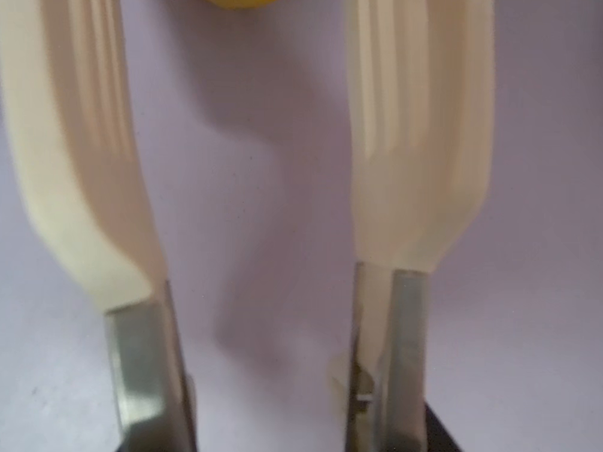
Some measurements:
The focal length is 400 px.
**how far away is the surface at (597, 38) from the camera in this shot
Use centimeters.**
13.1 cm.

**Estimate the camera's range to the surface at (318, 329). Use centimeters.**
12.7 cm.

**Depth of the surface at (66, 312) from the viewer? Use centimeters.**
10.8 cm.

**What is the distance between the camera and the surface at (209, 400)? Use centimeters.**
12.3 cm.

